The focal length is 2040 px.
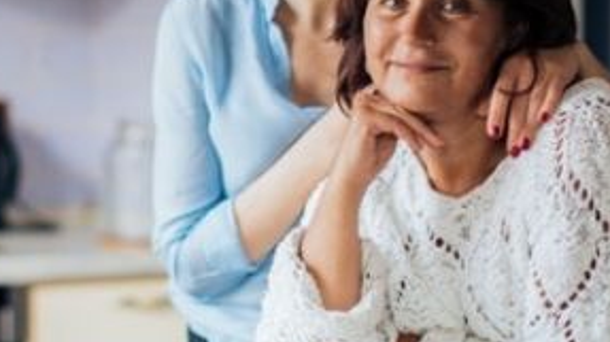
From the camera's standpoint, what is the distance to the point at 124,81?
457 centimetres

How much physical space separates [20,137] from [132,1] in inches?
17.7

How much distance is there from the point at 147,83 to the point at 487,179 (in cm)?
226

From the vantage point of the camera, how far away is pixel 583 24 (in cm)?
405

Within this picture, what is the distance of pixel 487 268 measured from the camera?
2.19m

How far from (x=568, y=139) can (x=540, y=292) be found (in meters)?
0.16

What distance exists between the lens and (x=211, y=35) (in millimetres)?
2735

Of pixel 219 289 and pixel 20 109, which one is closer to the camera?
pixel 219 289

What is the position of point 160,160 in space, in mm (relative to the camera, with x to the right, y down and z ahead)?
(-195, -14, 2752)

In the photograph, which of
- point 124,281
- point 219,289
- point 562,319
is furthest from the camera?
point 124,281

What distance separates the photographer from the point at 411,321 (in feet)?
7.33

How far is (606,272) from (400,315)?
0.27 m

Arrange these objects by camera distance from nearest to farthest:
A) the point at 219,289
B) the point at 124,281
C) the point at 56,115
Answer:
1. the point at 219,289
2. the point at 124,281
3. the point at 56,115

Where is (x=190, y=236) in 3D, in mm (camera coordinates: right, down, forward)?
(-151, 87, 2681)

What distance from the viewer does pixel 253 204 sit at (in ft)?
8.50

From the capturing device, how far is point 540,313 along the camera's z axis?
2092mm

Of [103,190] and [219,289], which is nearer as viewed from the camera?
[219,289]

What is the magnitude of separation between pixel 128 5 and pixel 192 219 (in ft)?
6.22

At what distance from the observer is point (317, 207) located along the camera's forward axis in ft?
7.31

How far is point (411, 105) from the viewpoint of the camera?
2.21 meters

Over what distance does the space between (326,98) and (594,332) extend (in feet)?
2.59

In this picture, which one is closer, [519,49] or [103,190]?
[519,49]

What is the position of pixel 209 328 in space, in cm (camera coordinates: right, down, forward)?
(-13, 21, 279)
